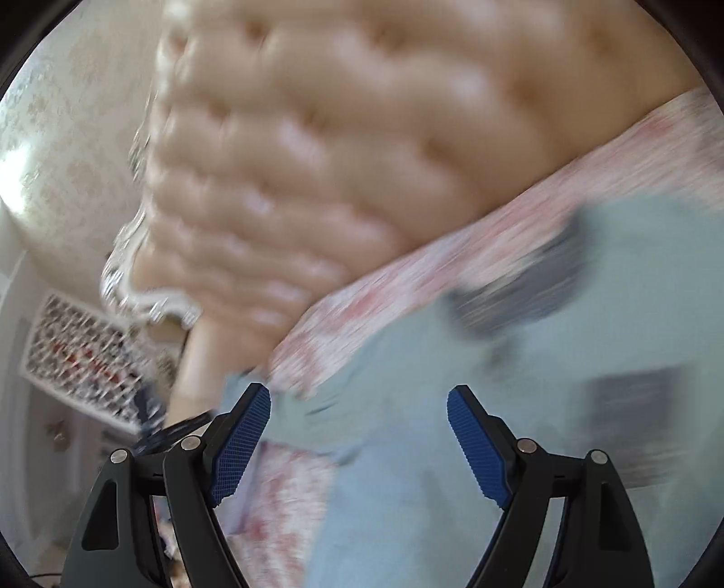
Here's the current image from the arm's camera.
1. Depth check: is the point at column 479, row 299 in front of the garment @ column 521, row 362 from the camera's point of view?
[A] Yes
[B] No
[B]
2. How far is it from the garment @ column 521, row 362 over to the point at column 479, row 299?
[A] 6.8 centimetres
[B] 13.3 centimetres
[A]
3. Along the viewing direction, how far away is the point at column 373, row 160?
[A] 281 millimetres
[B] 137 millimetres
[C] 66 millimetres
[A]
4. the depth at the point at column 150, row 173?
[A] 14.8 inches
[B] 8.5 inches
[A]
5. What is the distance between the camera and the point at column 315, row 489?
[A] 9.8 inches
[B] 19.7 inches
[A]
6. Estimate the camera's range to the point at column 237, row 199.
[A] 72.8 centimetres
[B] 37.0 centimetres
[B]
